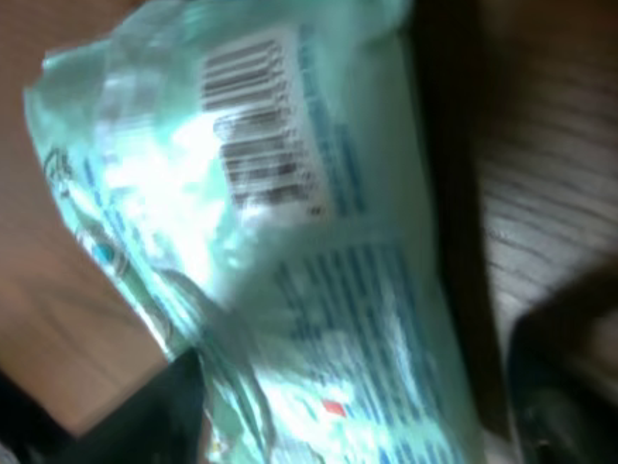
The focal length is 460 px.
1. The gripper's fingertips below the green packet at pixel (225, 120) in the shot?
Yes.
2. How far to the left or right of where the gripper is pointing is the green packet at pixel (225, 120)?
Left by 16 mm.
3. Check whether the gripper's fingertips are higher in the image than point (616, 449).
Yes.
